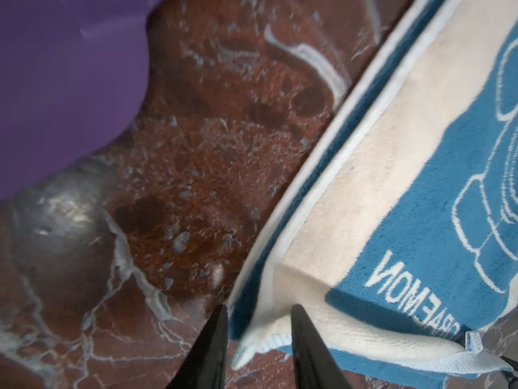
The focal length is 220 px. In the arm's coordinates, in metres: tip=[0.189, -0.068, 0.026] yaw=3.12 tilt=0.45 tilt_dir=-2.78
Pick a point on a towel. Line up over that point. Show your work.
Towel: pixel (421, 216)
Where the gripper would land: (245, 295)
Offset right in the picture ≈ 0.115 m
Offset up in the picture ≈ 0.023 m
Picture right, in the arm's axes = (cos(yaw), sin(yaw)) = (cos(3.12), sin(3.12)) = (-1.000, 0.022)
Picture up, in the arm's axes = (-sin(yaw), cos(yaw)) = (-0.022, -1.000)
Move = offset right * picture right + offset up * picture up = 0.115 * (-1.000, 0.022) + 0.023 * (-0.022, -1.000) = (-0.116, -0.020) m
Goal = tip + move = (0.189, -0.068) + (-0.116, -0.020) = (0.073, -0.088) m
Distance to move = sqrt((-0.116)^2 + (-0.020)^2) = 0.118 m
Lined up to begin with (within 0.02 m)? 0.118 >= 0.02, so no
